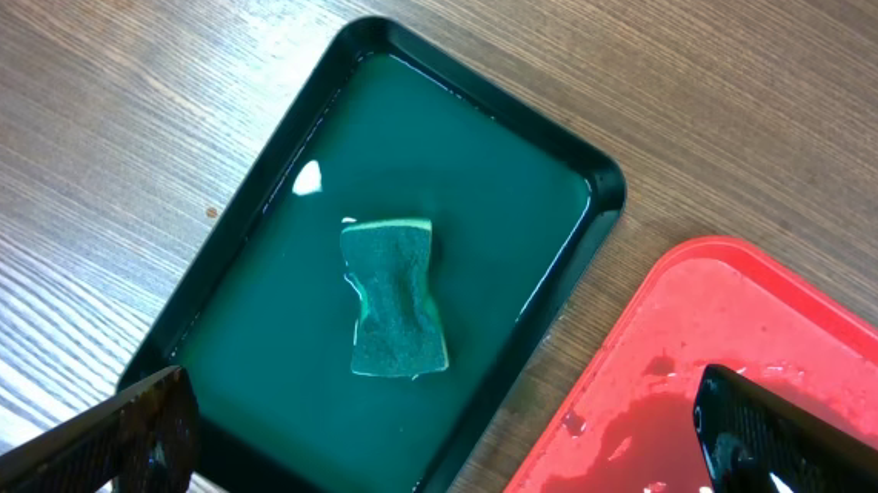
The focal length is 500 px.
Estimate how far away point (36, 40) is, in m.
0.311
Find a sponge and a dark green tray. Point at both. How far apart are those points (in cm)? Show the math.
Sponge: at (397, 340), depth ≈ 29.3 cm
Dark green tray: at (405, 140), depth ≈ 31.5 cm
Difference in the image plane ≈ 12.0 cm
Depth difference = 31.5 - 29.3 = 2.2 cm
Distance = √(difference in the image plane² + depth difference²) = √(12.0² + 2.2²) = 12.2 cm
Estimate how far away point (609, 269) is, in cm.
32.1
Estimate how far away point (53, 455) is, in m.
0.063
